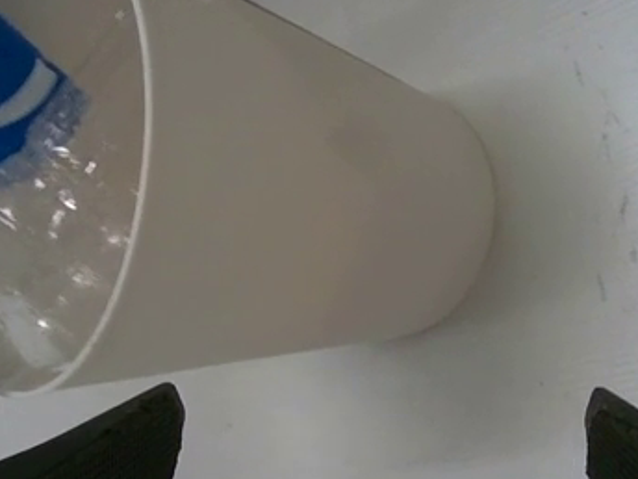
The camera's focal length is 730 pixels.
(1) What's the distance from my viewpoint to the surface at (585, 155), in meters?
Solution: 0.396 m.
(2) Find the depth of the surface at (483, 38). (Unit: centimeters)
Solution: 44.9 cm.
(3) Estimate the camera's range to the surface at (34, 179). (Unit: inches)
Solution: 13.4 in.
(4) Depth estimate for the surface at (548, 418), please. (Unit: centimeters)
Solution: 39.7 cm.
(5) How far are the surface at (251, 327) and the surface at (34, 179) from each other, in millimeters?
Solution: 115 mm.
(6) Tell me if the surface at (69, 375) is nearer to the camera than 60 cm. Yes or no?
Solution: Yes.
